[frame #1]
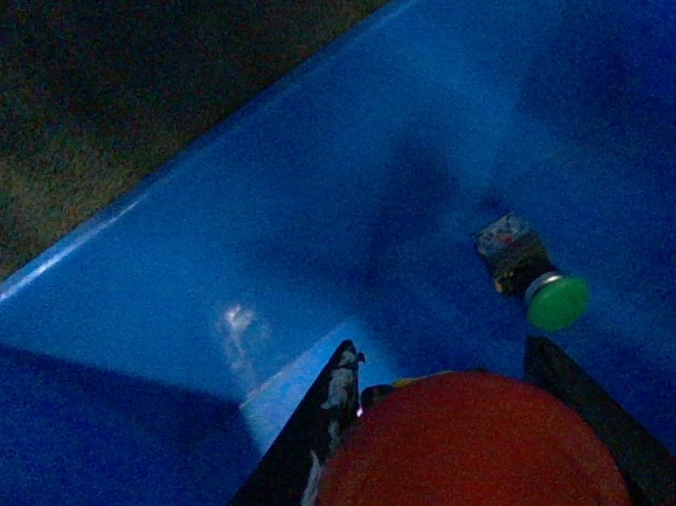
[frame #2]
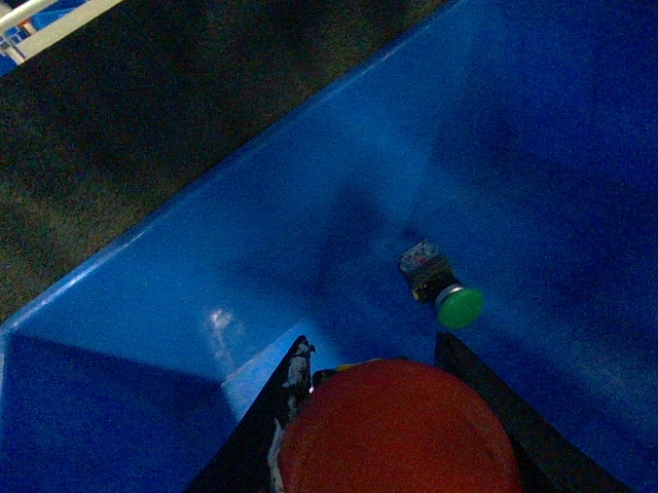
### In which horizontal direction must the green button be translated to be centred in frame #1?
left

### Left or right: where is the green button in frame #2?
right

